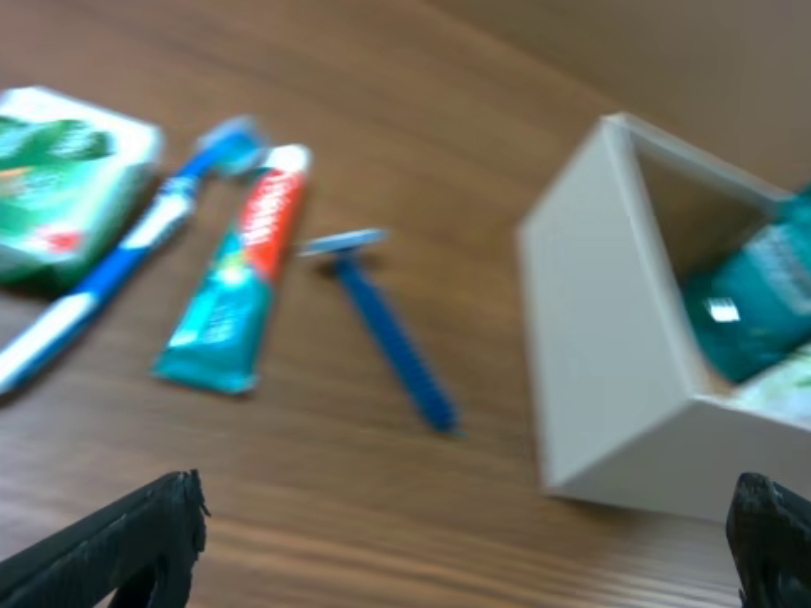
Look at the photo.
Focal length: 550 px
Fingertips to the blue toothbrush @ column 228, row 152, what's the distance? A rough figure will do.
=> 258 millimeters
If you want to line up with the toothpaste tube @ column 206, row 360, is it a left or a right move?
=> Left
Moving forward 300 millimeters along where it's aimed, does the hand stay short of the toothpaste tube @ column 206, row 360?
=> No
